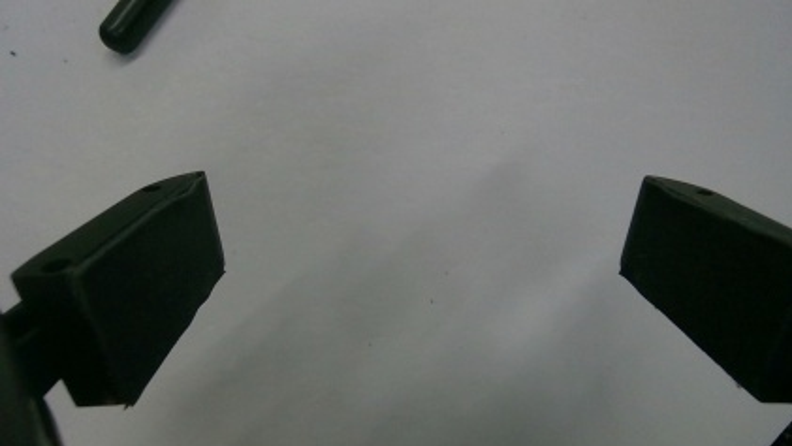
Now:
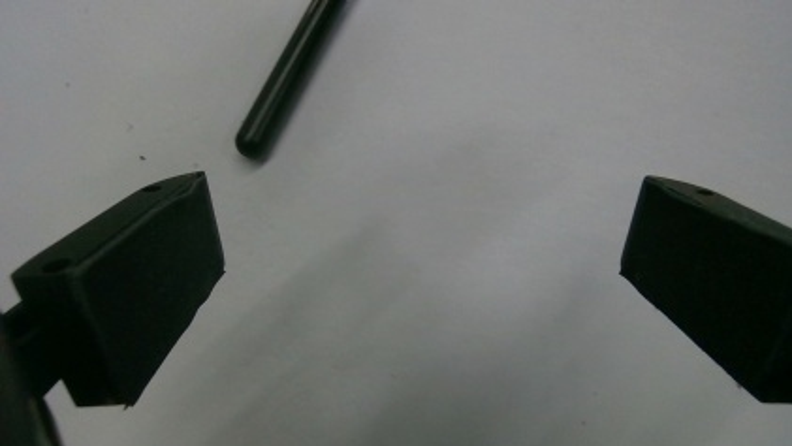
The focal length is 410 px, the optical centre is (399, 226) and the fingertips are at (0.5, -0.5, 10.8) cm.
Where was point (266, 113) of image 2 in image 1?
[133, 7]
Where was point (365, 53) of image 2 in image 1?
out of view
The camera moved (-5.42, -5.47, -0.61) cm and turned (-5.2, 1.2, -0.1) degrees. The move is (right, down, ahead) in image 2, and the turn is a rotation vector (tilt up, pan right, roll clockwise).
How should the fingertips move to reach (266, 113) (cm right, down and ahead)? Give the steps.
Match in image 1: (133, 7)
Lens distortion: small
Corrected for the turn = (133, 7) rotated by (5.2, -1.2, 0.1) degrees = (106, -48)
Shift in y = -48 - 113 = -161 px
Pixels from centre = -48 - 226 = -274 px
Depth = (focal length · move down - pixels from centre · move ahead) / shift = (410 · (-5.47) - (-274) · (-0.61)) / (-161) = (-2242.7 - 167.14) / (-161) = -2409.84 / (-161) = 15.0 cm
Right of the camera = (x - centre x) · depth / focal length = (266 - 399) · 15.0 / 410 = -4.9 cm
Down from the camera = (y - centre y) · depth / focal length = (113 - 226) · 15.0 / 410 = -4.1 cm
Offset = (right, down, depth) - fingertips = (-4.9, -4.1, 15.0) - (0.5, -0.5, 10.8) = (-5.4, -3.6, 4.2) cm
Between the fingers? no
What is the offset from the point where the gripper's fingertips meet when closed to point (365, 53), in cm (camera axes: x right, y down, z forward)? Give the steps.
Match in image 1: out of view, so can't triangulate
Depth ≈ 16.4 cm
Right of the camera = (x - centre x) · depth / focal length = (365 - 399) · 16.4 / 410 = -1.4 cm
Down from the camera = (y - centre y) · depth / focal length = (53 - 226) · 16.4 / 410 = -6.9 cm
Offset = (right, down, depth) - fingertips = (-1.4, -6.9, 16.4) - (0.5, -0.5, 10.8) = (-1.9, -6.4, 5.6) cm
Between the fingers? no
